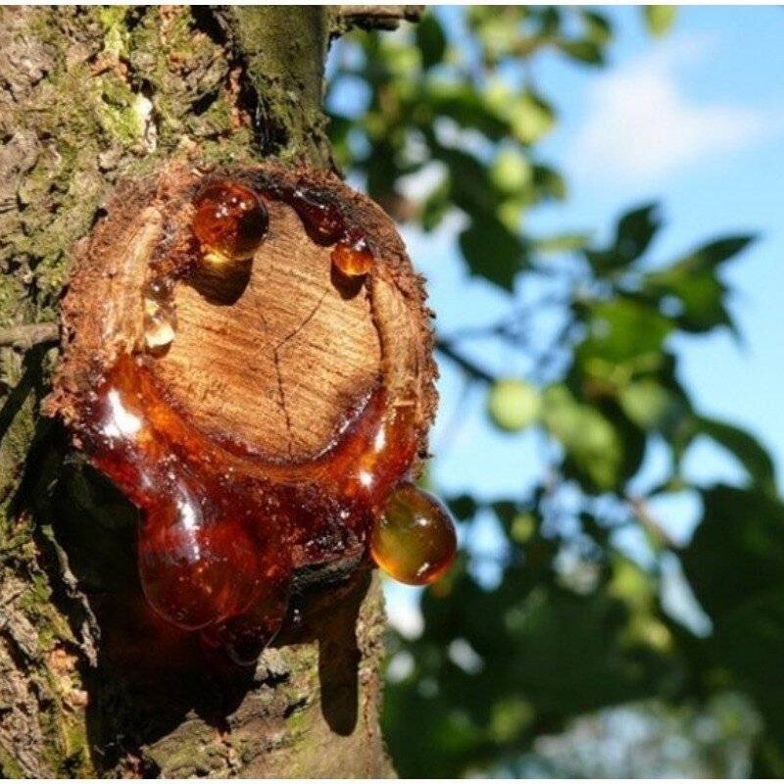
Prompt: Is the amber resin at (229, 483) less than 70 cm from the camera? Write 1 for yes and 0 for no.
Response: 1

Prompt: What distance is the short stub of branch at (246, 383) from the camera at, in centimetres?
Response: 30.3 cm

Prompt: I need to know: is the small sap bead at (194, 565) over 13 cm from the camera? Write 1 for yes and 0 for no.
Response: 1

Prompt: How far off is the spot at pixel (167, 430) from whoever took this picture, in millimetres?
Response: 292 mm

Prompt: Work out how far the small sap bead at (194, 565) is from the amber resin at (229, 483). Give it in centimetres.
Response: 1.8 cm

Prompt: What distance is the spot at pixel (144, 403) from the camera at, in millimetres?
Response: 292 mm

